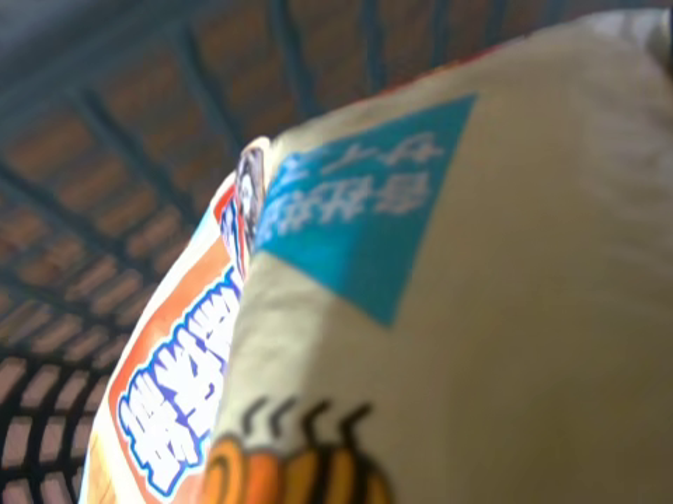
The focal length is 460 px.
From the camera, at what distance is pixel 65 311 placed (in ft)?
0.693

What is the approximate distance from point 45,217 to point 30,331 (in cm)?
7.1

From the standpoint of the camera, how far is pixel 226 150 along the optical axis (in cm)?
19.8

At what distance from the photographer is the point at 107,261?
0.203 meters

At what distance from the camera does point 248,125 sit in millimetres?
196

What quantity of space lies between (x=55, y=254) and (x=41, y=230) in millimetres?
16

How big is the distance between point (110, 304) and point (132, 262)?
31 mm

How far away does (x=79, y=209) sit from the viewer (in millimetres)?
174

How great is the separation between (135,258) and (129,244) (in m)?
0.011

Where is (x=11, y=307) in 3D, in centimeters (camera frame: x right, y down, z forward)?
(-13.8, 2.4, 18.8)

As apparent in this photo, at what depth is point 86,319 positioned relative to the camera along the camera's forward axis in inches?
8.87

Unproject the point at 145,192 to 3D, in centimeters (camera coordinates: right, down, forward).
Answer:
(-8.0, -2.5, 18.8)

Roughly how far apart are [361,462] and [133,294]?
0.684ft

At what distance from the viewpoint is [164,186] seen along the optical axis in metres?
0.192

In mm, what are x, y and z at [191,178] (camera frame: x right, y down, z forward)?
(-63, -32, 197)

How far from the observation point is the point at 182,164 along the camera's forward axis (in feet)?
0.622

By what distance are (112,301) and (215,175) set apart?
8.7 centimetres

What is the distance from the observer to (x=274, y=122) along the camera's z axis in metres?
0.202
